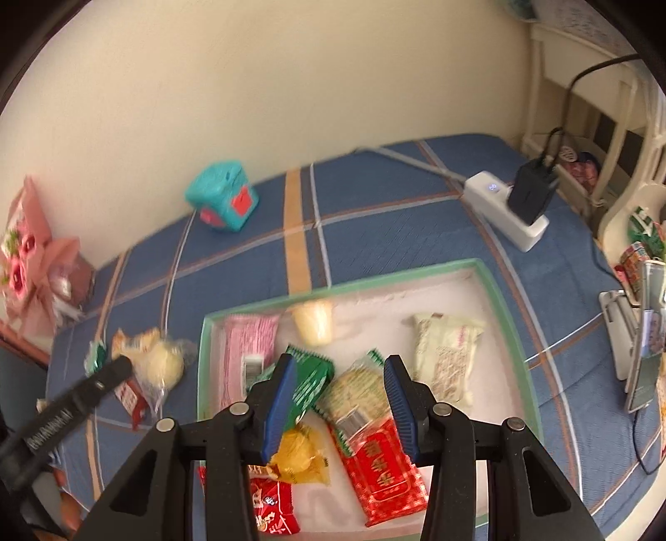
How much further from the camera does the surface at 223,122 appear to be than the green-rimmed tray at 463,293? Answer in a sentence.
The extra depth of the surface at 223,122 over the green-rimmed tray at 463,293 is 2.8 inches.
How much further from the camera does the surface at 382,214 appear to be than the small cup at 314,321? Answer in a sentence.
The extra depth of the surface at 382,214 over the small cup at 314,321 is 3.1 inches.
How much further from the camera does the surface at 195,273 appear to be than the surface at 234,356? Answer in a sentence.
The extra depth of the surface at 195,273 over the surface at 234,356 is 4.6 inches.
How much further from the camera does the surface at 250,193 appear to be than the white power strip at 504,208? Answer in a sentence.
The extra depth of the surface at 250,193 over the white power strip at 504,208 is 4.2 inches.
how far away is the surface at 195,273 from the green-rimmed tray at 463,293
Answer in a sentence.
The distance of the green-rimmed tray at 463,293 from the surface at 195,273 is about 13.5 inches.
